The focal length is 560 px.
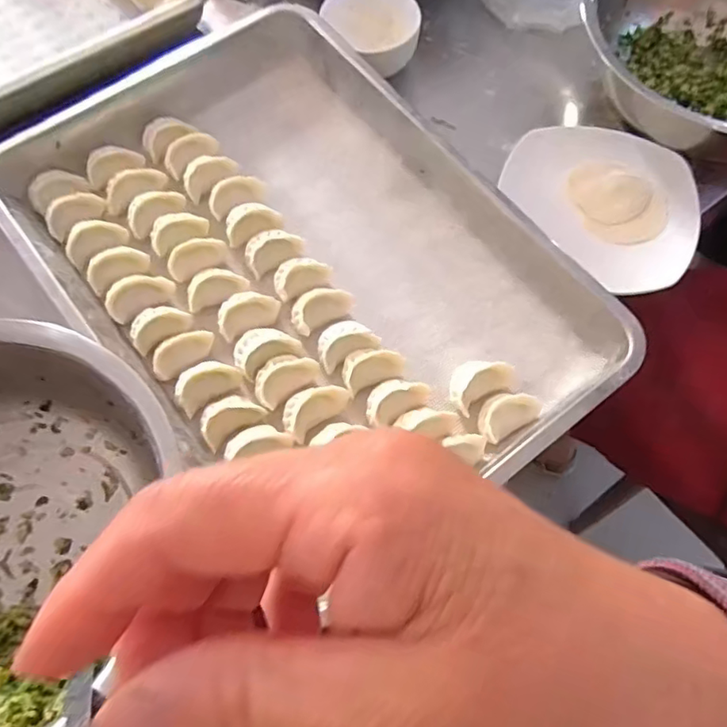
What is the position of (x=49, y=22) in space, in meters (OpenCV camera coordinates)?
(-0.329, -0.360, 0.666)

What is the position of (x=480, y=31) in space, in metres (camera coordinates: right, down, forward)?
(0.134, -0.370, 0.642)

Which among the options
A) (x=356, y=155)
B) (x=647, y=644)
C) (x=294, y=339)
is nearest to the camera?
(x=647, y=644)

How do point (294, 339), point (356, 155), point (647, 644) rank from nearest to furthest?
point (647, 644)
point (294, 339)
point (356, 155)

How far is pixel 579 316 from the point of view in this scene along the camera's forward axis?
17.87 inches

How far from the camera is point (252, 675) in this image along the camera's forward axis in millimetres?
95

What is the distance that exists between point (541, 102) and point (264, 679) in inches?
26.73

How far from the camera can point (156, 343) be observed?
479mm

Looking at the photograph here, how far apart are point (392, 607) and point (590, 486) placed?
97.2 cm

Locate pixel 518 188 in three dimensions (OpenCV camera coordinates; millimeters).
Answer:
(146, -162, 521)

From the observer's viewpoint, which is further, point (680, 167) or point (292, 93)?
point (292, 93)

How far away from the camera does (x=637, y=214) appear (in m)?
0.502

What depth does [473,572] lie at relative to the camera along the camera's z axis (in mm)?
89

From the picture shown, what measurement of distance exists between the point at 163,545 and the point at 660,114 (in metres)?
0.585

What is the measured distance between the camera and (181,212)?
532 millimetres

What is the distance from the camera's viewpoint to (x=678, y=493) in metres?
0.553

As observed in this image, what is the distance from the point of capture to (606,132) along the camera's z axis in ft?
1.759

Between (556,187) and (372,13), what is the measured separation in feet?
0.879

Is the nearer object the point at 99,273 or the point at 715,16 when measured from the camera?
the point at 99,273

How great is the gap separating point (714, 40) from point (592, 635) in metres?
0.748

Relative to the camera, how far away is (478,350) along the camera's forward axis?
1.539 feet

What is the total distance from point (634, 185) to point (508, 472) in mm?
318

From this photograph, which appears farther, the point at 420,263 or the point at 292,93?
the point at 292,93
